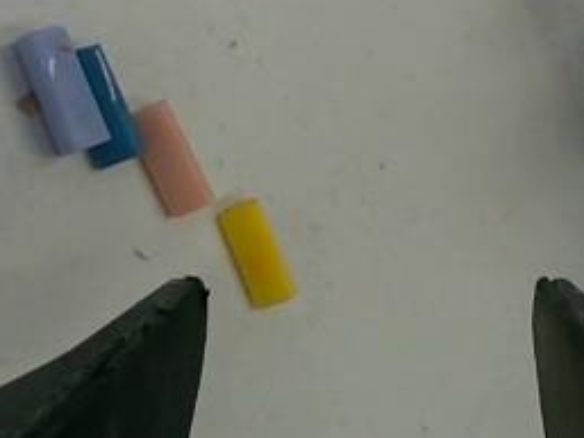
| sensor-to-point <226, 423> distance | 25 centimetres |
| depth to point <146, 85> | 25 centimetres |
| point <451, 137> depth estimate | 35 centimetres |
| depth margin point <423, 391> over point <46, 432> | 23 centimetres |
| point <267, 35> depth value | 28 centimetres |
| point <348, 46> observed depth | 31 centimetres |
